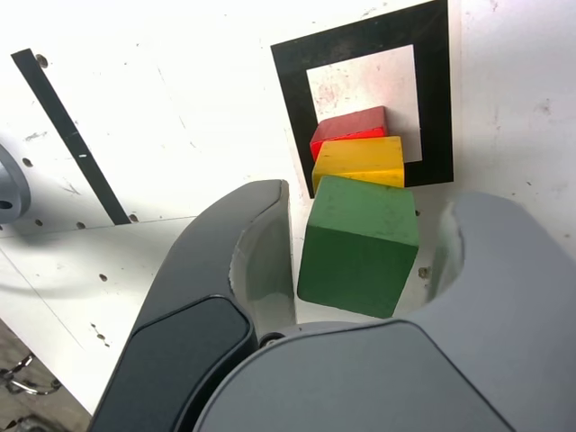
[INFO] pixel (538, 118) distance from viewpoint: 197 millimetres
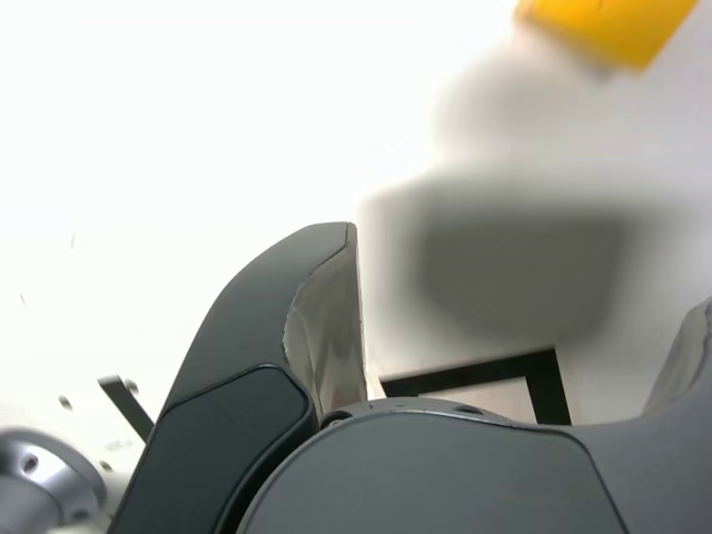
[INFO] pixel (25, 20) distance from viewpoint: 191 millimetres
